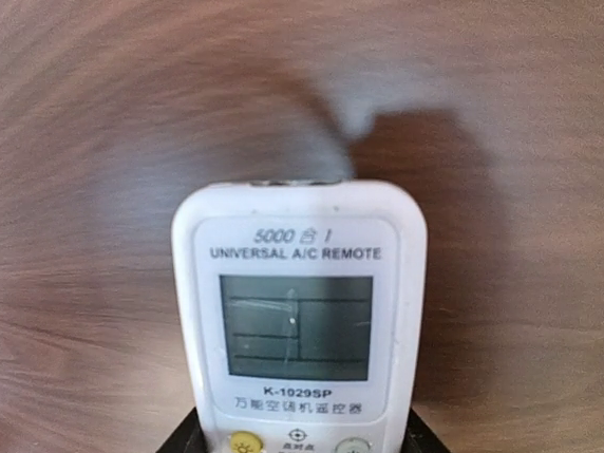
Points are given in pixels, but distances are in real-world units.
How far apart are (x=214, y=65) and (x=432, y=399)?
0.129 meters

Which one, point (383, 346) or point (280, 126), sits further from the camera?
point (280, 126)

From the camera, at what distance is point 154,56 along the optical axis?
111 millimetres

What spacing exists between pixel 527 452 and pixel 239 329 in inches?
4.62

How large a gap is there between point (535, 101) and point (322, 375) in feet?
0.302

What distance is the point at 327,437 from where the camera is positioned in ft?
0.228

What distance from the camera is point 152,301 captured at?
124 millimetres

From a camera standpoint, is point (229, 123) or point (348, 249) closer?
point (348, 249)

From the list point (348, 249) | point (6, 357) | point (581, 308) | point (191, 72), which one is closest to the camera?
point (348, 249)

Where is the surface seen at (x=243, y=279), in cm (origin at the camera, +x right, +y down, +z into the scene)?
(-1.1, 1.0, 6.7)

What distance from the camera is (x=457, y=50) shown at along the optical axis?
8.7 centimetres

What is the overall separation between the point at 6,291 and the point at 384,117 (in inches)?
8.44

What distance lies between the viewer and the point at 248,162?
0.352ft

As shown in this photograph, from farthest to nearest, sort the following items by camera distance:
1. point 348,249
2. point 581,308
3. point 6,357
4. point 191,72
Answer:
point 6,357 → point 191,72 → point 581,308 → point 348,249

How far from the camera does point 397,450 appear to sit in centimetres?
7.0

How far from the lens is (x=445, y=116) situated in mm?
91

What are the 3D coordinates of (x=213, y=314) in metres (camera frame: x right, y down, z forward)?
(-0.018, 0.017, 0.068)

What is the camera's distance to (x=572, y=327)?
0.087 m

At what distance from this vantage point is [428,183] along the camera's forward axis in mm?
95

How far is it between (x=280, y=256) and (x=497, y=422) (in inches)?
3.91

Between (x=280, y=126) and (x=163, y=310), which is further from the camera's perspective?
(x=163, y=310)

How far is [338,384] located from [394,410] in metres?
0.014

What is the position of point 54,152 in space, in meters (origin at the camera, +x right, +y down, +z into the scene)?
(-0.109, -0.033, 0.130)
